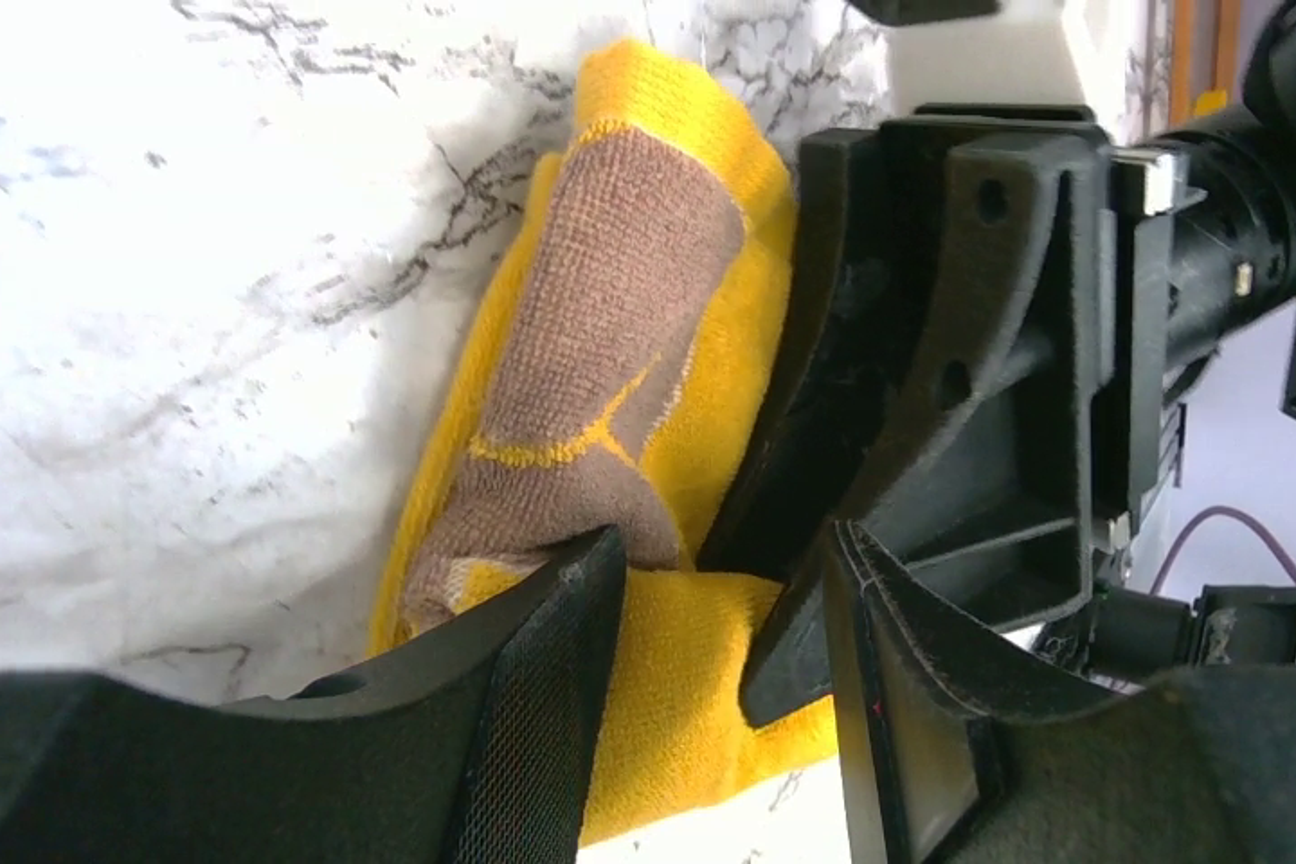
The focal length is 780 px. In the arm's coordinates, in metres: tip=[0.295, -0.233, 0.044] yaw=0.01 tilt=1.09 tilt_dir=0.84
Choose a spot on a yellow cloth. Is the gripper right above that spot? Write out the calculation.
Yellow cloth: pixel (684, 755)
Spot straight below the gripper: (594, 510)
Error right in the image: about -0.010 m (as if seen from straight overhead; perspective puts the point's pixel right of the landing spot)
Error up in the image: about -0.041 m
Image right, in the arm's axes = (cos(yaw), sin(yaw)) = (cos(0.01), sin(0.01)) = (1.000, 0.010)
Image up, in the arm's axes = (-sin(yaw), cos(yaw)) = (-0.010, 1.000)
Move = error right * image right + error up * image up = -0.010 * (1.000, 0.010) + (-0.041) * (-0.010, 1.000) = (-0.010, -0.041) m
Target = tip + move = (0.295, -0.233) + (-0.010, -0.041) = (0.285, -0.274) m
Length of the move = sqrt((-0.010)^2 + (-0.041)^2) = 0.042 m
Lined up (within 0.02 m)? 0.042 >= 0.02, so no
